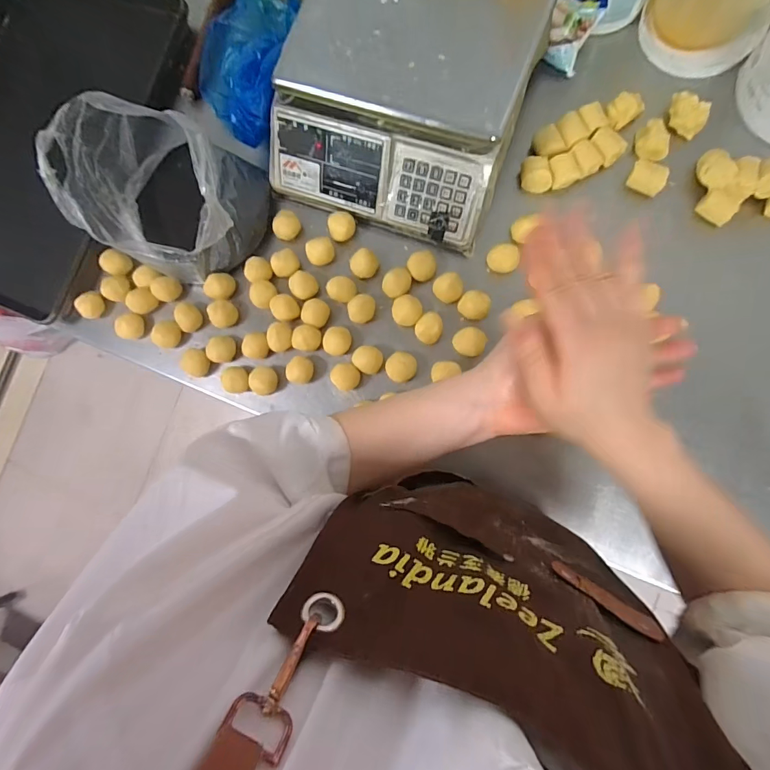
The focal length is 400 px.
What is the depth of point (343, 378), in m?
0.578
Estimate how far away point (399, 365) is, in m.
0.572
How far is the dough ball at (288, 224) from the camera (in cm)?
62.7
